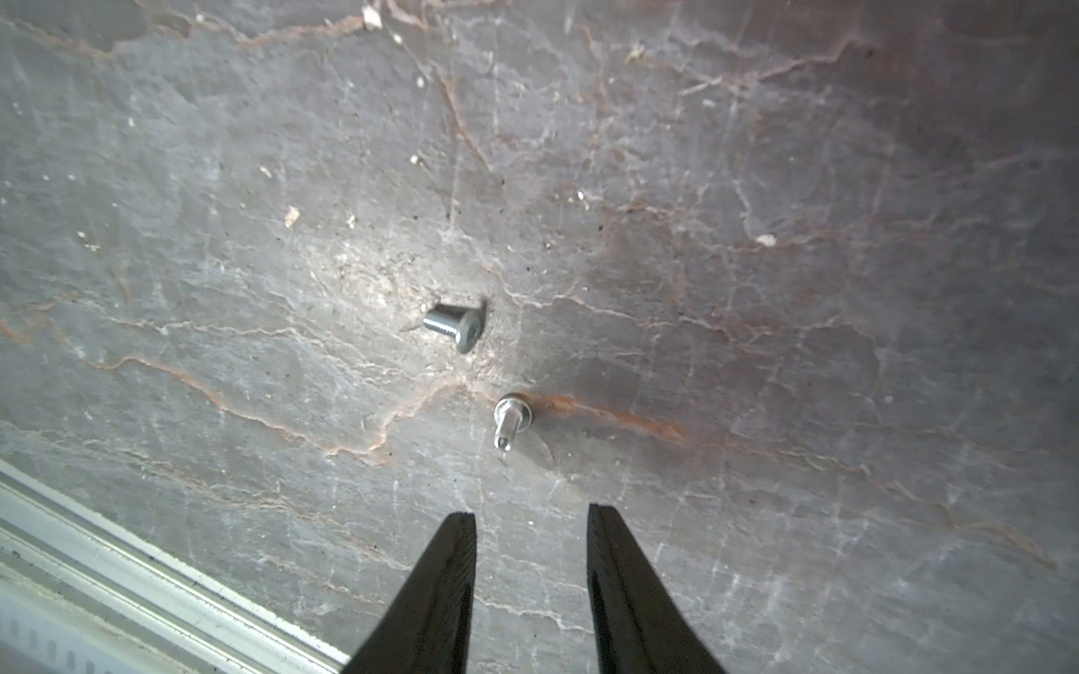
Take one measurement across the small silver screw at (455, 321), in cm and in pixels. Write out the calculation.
Physical span: about 1.4 cm
Edges: (439, 309), (477, 338)
Apparent span = sqrt((477 - 439)^2 + (338 - 309)^2) = 48 px
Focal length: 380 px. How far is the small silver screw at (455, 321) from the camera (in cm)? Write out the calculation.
Depth = focal length * physical span / apparent span = 380 * 1.4 / 48 = 11.1 cm
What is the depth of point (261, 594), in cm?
16.2
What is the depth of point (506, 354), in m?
0.114
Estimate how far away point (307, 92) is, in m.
0.100
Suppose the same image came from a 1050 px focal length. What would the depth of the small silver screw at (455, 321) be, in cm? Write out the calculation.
Depth = focal length * physical span / apparent span = 1050 * 1.4 / 48 = 30.6 cm
